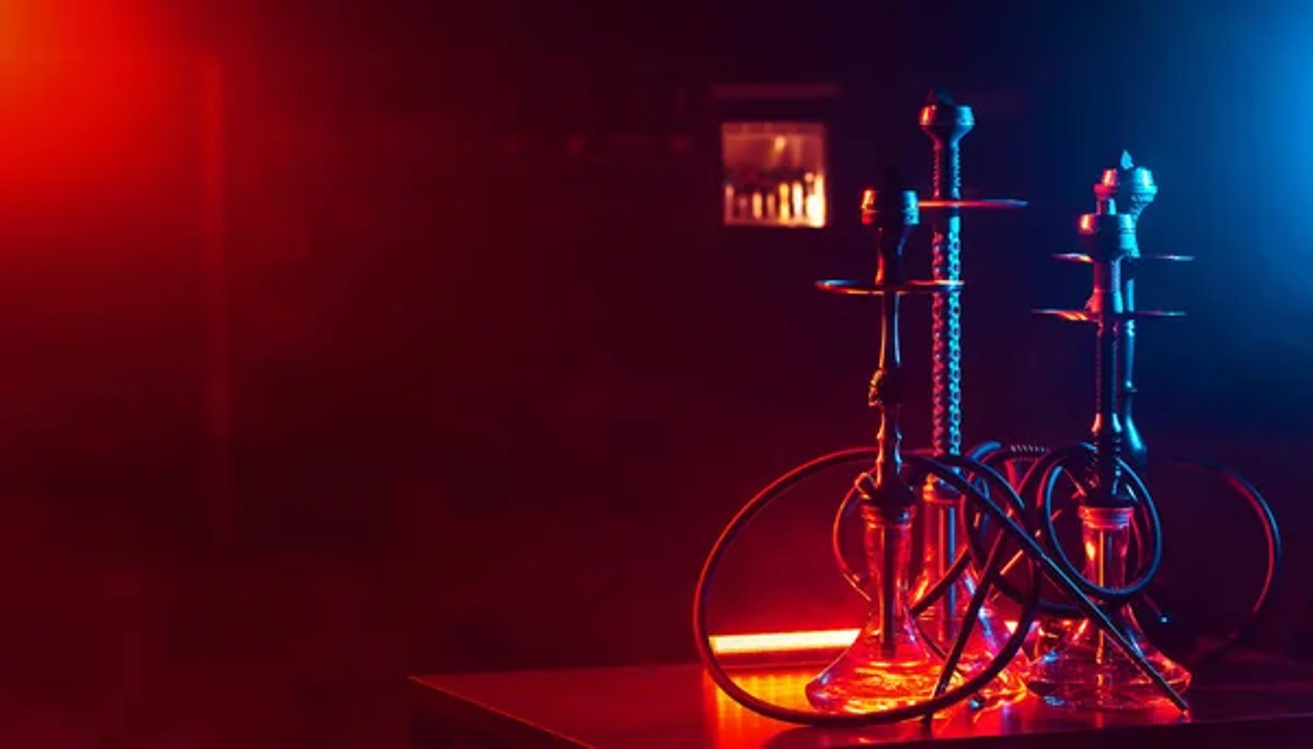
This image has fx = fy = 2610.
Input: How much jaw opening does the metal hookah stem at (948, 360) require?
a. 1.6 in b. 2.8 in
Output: a
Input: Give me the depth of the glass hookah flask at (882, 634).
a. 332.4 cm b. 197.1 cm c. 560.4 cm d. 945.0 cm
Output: a
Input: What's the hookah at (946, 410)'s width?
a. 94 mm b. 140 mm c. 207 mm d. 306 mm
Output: c
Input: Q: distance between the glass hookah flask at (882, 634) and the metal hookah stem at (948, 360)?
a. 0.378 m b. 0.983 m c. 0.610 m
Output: a
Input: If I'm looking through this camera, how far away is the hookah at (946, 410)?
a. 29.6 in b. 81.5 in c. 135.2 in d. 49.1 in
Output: c
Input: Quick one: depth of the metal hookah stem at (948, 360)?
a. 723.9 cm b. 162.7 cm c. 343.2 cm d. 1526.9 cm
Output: c
